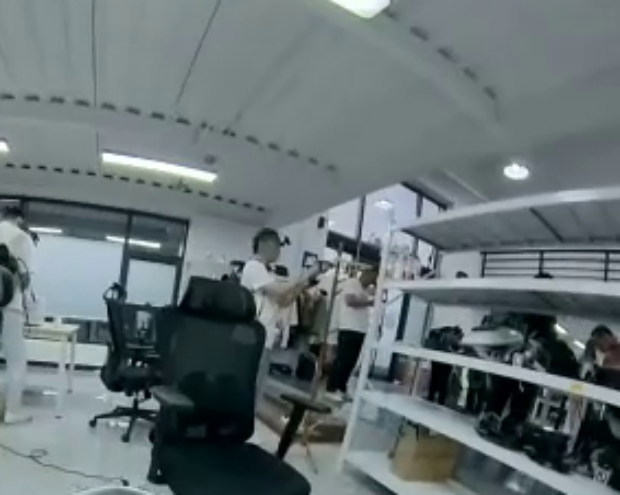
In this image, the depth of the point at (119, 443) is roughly 187.7 centimeters.
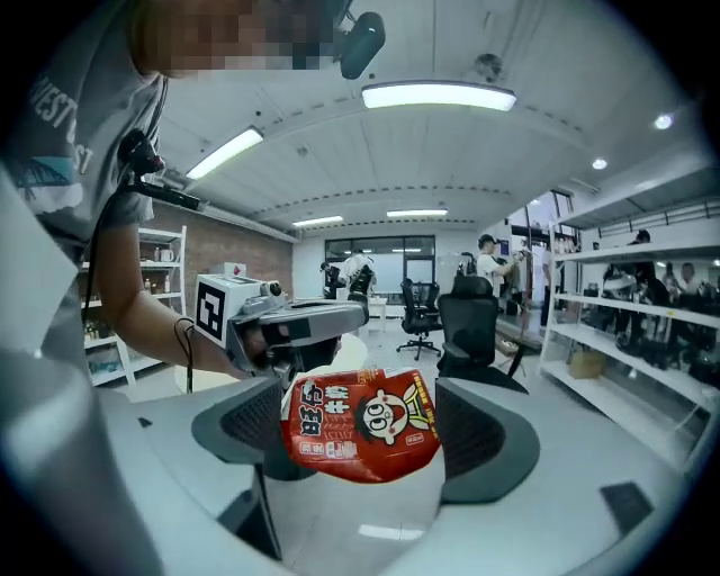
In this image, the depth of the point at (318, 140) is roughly 181.5 centimeters.
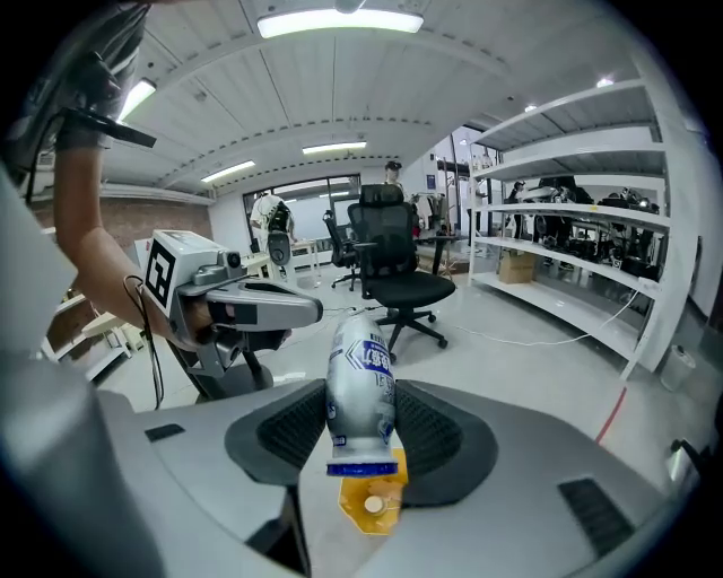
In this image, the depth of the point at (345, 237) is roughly 533.2 centimeters.
